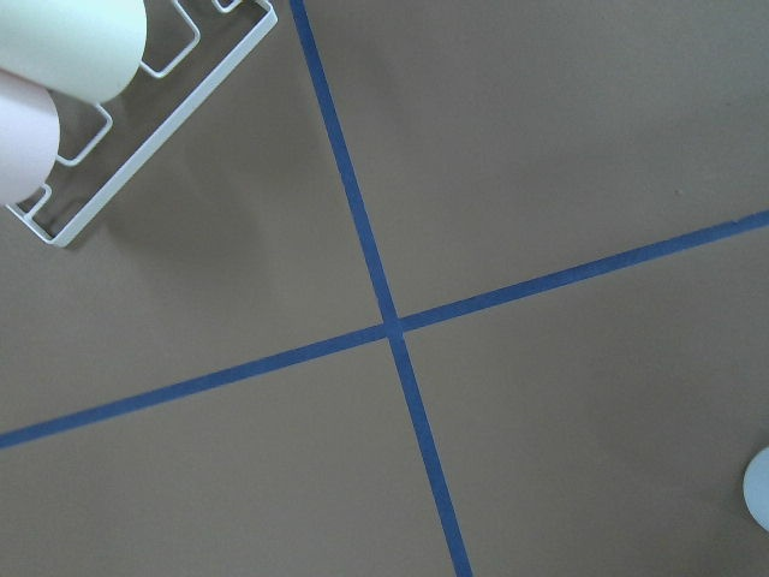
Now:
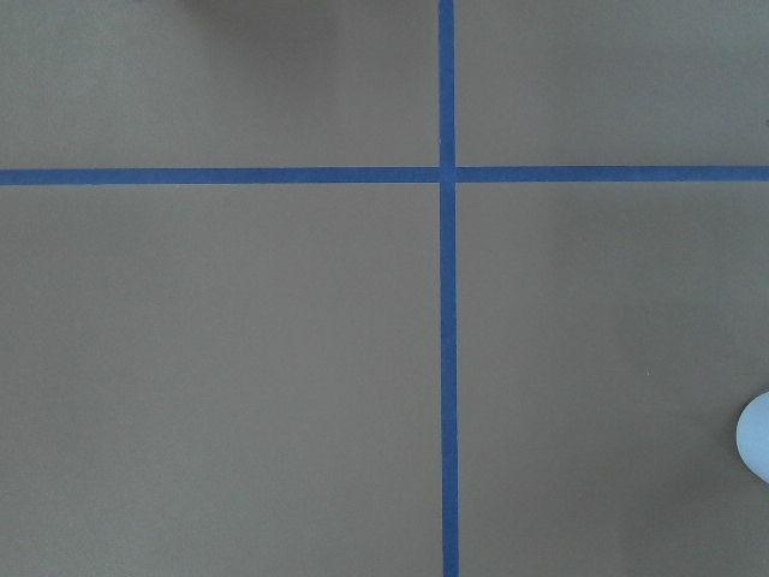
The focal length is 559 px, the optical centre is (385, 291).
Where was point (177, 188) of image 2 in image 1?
[149, 411]
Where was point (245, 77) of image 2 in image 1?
[186, 292]
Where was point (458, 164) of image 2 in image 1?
[400, 315]
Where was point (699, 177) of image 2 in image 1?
[628, 262]
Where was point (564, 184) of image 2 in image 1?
[503, 305]
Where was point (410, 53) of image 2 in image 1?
[328, 227]
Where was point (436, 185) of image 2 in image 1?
[385, 340]
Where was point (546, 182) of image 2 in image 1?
[486, 308]
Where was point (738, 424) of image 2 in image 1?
[744, 489]
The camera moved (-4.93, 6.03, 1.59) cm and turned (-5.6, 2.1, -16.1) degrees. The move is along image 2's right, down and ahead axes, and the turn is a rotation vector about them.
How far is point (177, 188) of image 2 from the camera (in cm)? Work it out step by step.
In image 1: (149, 411)
Lens distortion: small
With the camera's turn undone = (149, 411) rotated by (5.6, -2.1, 16.1) degrees = (111, 284)
Shift in y = 284 - 188 = 96 px
Pixels from centre = 284 - 291 = -7 px
Depth = (focal length * move down - pixels from centre * move ahead) / shift = (559 * 6.03 - (-7) * 1.59) / 96 = (3370.77 - (-11.13)) / 96 = 3381.9 / 96 = 35.2 cm
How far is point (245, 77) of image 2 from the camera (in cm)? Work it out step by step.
In image 1: (186, 292)
Lens distortion: small
With the camera's turn undone = (186, 292) rotated by (5.6, -2.1, 16.1) degrees = (176, 178)
Shift in y = 178 - 77 = 101 px
Pixels from centre = 178 - 291 = -113 px
Depth = (focal length * move down - pixels from centre * move ahead) / shift = (559 * 6.03 - (-113) * 1.59) / 101 = (3370.77 - (-179.67)) / 101 = 3550.44 / 101 = 35.2 cm
